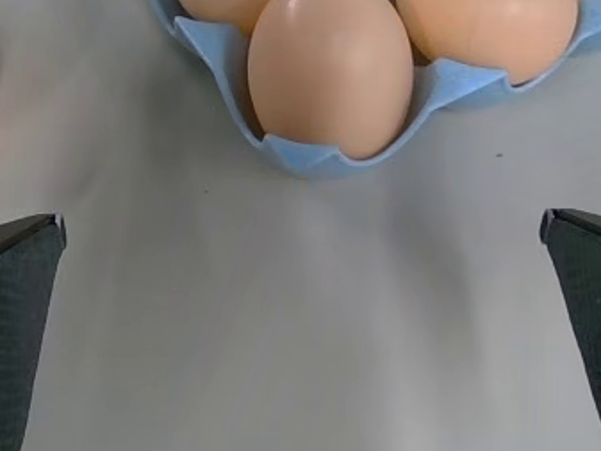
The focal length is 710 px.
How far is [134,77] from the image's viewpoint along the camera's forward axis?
0.700 ft

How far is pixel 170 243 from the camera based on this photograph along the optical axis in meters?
0.18

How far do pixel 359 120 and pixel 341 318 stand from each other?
4.5 centimetres

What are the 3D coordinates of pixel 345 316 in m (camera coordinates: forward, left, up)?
(0.163, -0.010, -0.021)

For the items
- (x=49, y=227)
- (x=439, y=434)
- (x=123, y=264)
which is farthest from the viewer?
(x=123, y=264)

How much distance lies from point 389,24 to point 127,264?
8.5 centimetres

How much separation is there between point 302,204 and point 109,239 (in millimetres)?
50

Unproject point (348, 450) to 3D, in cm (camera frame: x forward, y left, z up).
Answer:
(14.6, -1.0, -4.5)

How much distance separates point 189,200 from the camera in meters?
0.18

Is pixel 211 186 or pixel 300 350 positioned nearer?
pixel 300 350

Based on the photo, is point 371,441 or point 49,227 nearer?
point 49,227

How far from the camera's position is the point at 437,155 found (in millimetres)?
191

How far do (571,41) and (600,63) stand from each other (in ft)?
0.14

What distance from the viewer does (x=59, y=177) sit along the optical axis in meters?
0.19

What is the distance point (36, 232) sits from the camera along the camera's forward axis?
0.09 metres

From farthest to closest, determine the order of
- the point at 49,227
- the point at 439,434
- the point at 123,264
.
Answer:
the point at 123,264 → the point at 439,434 → the point at 49,227

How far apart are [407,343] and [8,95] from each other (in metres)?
0.14

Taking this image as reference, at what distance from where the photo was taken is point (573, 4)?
0.554 ft

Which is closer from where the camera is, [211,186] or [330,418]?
[330,418]

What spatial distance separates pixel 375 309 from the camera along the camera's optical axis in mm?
164

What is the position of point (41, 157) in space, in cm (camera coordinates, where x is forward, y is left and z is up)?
(19.4, 7.3, 1.9)

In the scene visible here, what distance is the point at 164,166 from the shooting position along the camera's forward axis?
0.631ft
